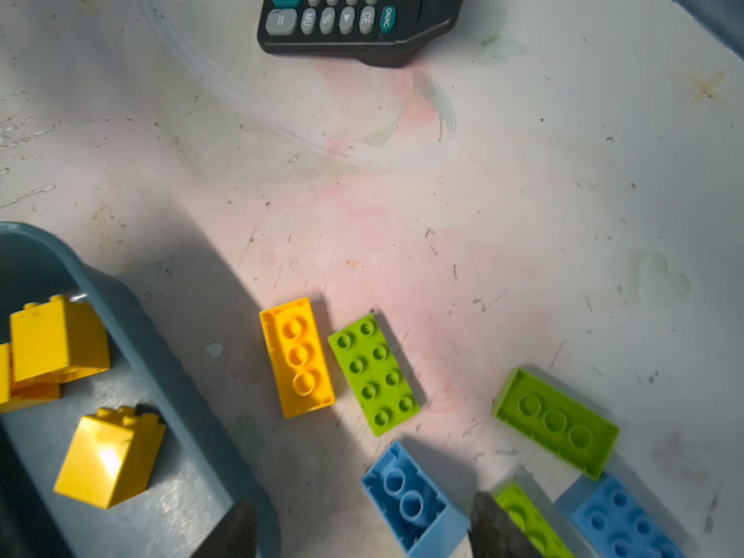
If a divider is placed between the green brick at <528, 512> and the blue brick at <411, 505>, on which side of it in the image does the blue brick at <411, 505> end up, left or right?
left
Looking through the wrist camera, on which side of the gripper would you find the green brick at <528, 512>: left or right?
right
